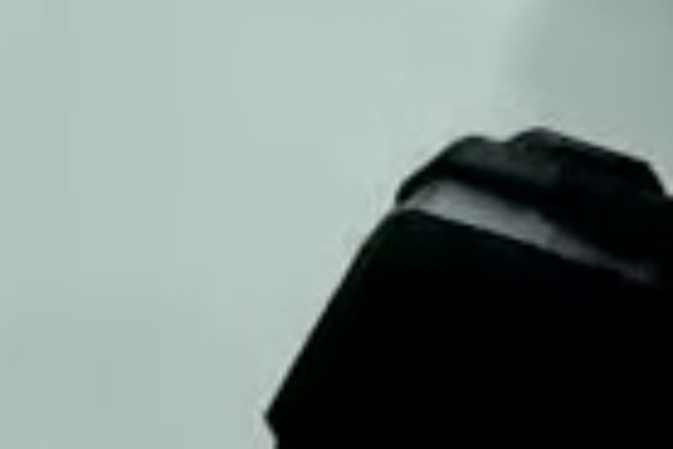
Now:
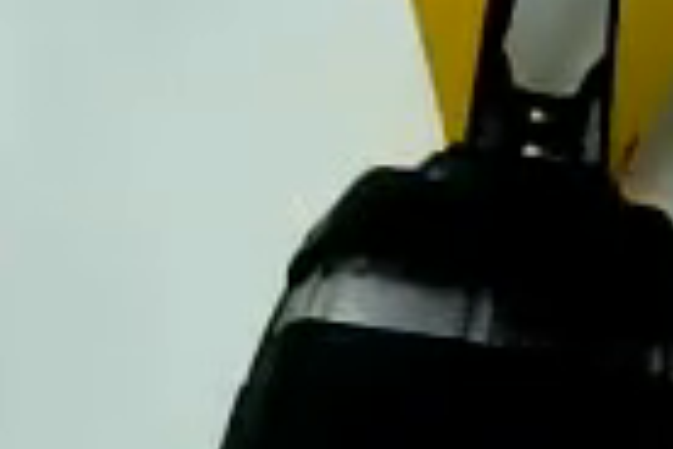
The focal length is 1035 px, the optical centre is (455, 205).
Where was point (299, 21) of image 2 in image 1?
[408, 49]
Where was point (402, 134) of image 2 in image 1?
hidden
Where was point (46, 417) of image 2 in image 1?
[138, 330]
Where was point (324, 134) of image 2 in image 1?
[416, 143]
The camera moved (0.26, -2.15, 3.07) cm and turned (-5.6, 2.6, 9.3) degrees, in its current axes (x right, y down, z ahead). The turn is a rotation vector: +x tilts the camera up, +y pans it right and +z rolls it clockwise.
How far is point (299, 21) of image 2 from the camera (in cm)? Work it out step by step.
Same point in image 1: (408, 49)
Lens distortion: small
With the camera's turn undone = (408, 49) rotated by (5.6, -2.6, -9.3) degrees = (326, -43)
Parallax in y = -43 - 21 = -64 px
Pixels from centre = -43 - 205 = -248 px
Depth = (focal length * move down - pixels from centre * move ahead) / parallax = (1035 * (-2.15) - (-248) * 3.07) / (-64) = (-2225.25 - (-761.36)) / (-64) = -1463.89 / (-64) = 22.9 cm
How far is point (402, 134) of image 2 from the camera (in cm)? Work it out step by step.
Same point in image 1: hidden, so can't triangulate
Depth: about 21.2 cm
